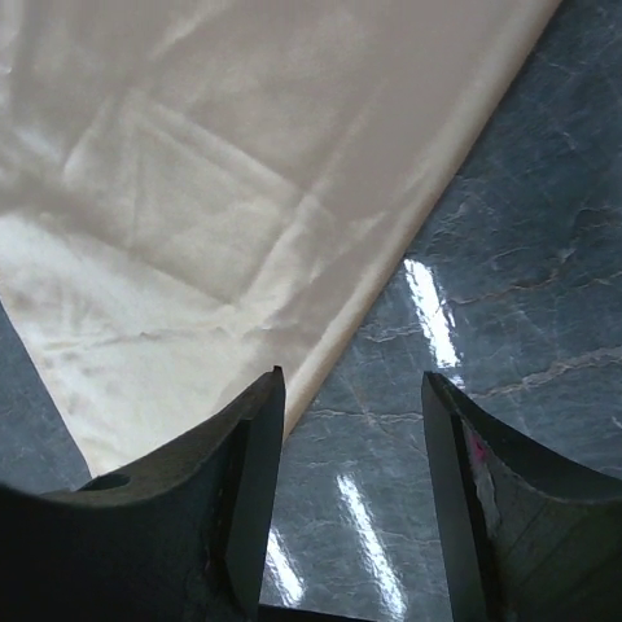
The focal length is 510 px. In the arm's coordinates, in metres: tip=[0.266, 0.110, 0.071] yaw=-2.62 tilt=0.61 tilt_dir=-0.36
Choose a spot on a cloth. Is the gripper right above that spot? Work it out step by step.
Cloth: at (193, 184)
Where the gripper would land: (415, 309)
Offset right in the picture ≈ -0.099 m
Offset up in the picture ≈ 0.043 m
Picture right, in the arm's axes = (cos(yaw), sin(yaw)) = (cos(-2.62), sin(-2.62)) = (-0.867, -0.498)
Picture up, in the arm's axes = (-sin(yaw), cos(yaw)) = (0.498, -0.867)
Move = offset right × picture right + offset up × picture up = -0.099 × (-0.867, -0.498) + 0.043 × (0.498, -0.867) = (0.107, 0.012) m
Goal = tip + move = (0.266, 0.110) + (0.107, 0.012) = (0.373, 0.122) m
Length of the move = √(0.107² + 0.012²) = 0.108 m
Lined up (within 0.02 m)? 0.108 ≥ 0.02, so no
